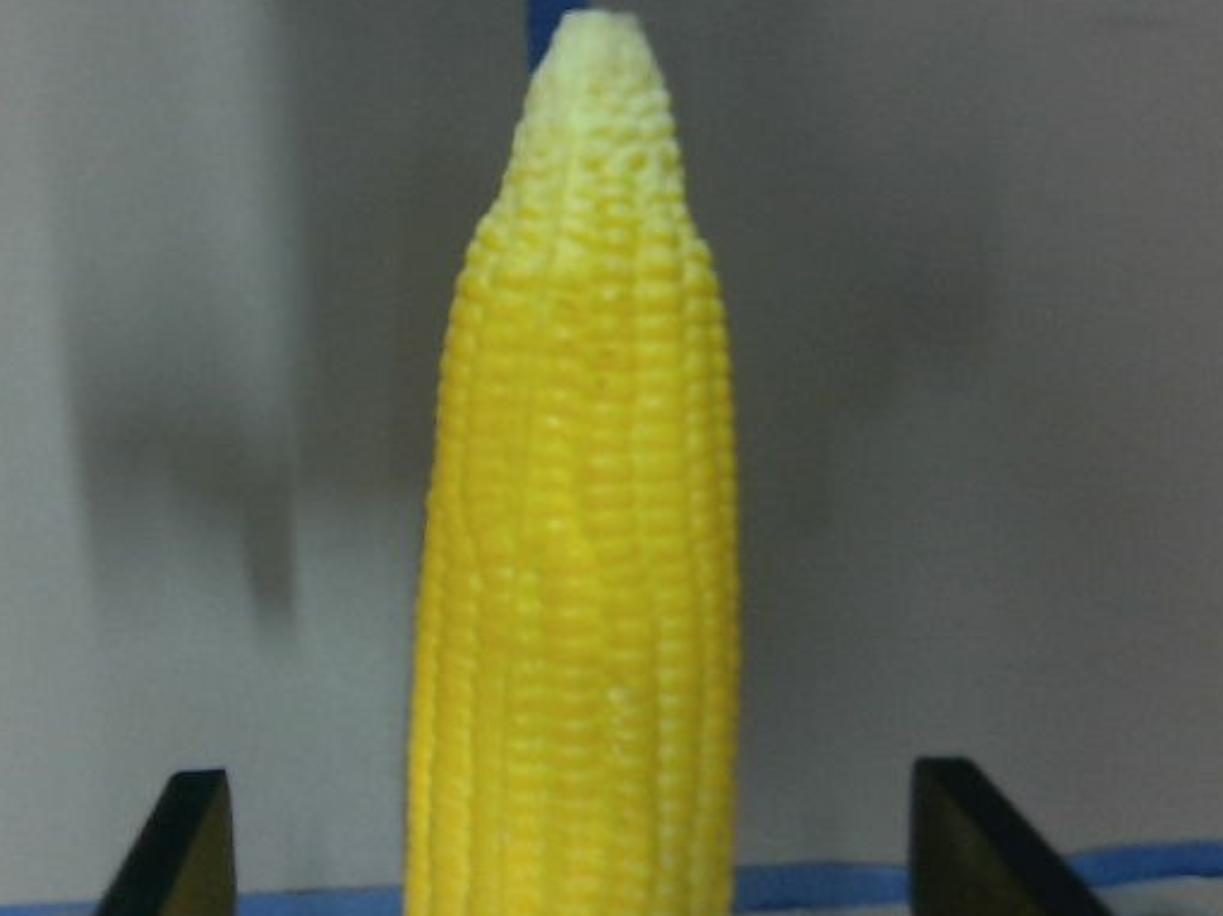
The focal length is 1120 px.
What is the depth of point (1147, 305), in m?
0.20
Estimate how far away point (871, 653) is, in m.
0.21
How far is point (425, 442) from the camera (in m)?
0.20
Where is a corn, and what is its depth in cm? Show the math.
Position in the image: (574, 691)
Edges: (432, 484), (734, 493)
Apparent size = √((734 - 432)² + (493 - 484)²) = 302 px
True size ≈ 4.6 cm
Distance from the camera = focal length · true size / apparent size = 1120 · 4.6 / 302 = 17.1 cm
